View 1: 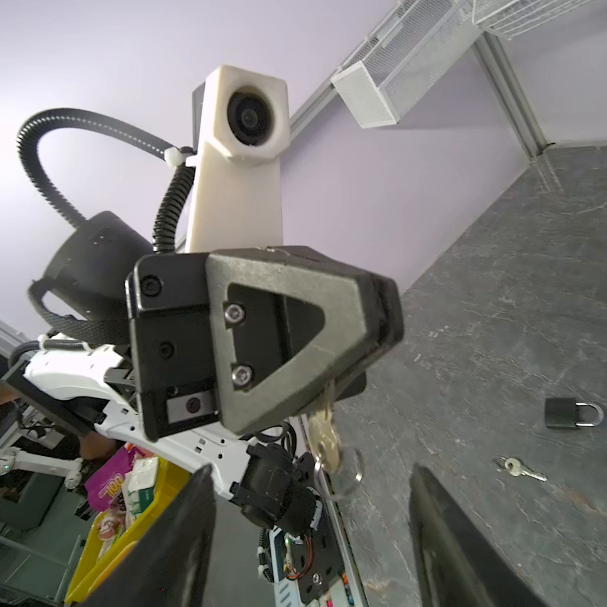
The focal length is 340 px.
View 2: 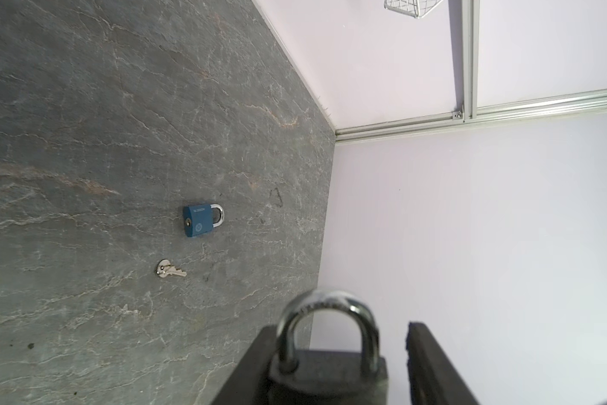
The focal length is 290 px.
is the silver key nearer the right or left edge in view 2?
left

